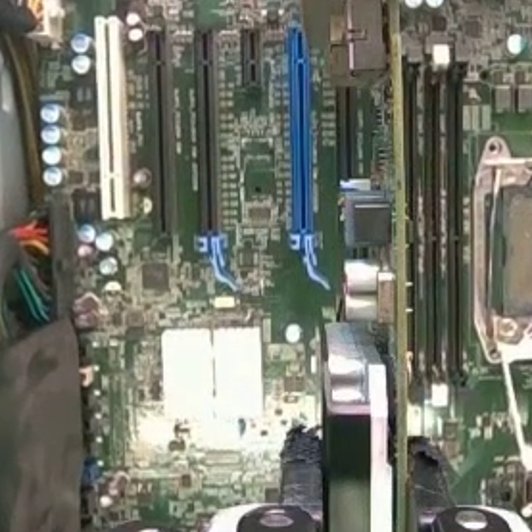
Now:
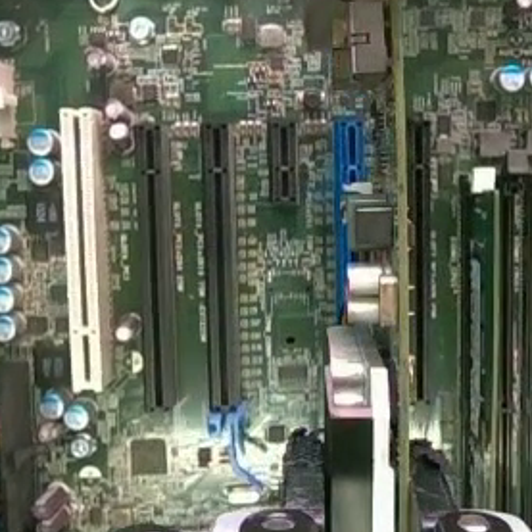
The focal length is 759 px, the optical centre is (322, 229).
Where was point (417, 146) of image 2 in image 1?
hidden
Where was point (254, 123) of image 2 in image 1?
[231, 33]
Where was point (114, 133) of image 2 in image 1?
[132, 36]
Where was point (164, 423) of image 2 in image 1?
[166, 250]
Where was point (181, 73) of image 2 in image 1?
out of view
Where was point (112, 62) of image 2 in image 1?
out of view
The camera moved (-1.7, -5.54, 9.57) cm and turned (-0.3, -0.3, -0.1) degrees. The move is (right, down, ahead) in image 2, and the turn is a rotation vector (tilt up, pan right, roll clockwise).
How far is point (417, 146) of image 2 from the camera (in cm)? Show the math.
Same point in image 1: hidden, so can't triangulate
Estimated depth ~ 23.2 cm
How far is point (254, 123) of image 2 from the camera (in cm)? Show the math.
Same point in image 1: (231, 33)
Lens distortion: small
Without the rotation = (231, 33) rotated by (0.3, 0.3, 0.1) degrees = (235, 29)
Disparity in y = 29 - 123 = -94 px
Pixels from centre = 29 - 229 = -200 px
Depth = (focal length * move down - pixels from centre * move ahead) / disparity = (759 * (-5.54) - (-200) * 9.57) / (-94) = (-4204.86 - (-1914)) / (-94) = -2290.86 / (-94) = 24.4 cm
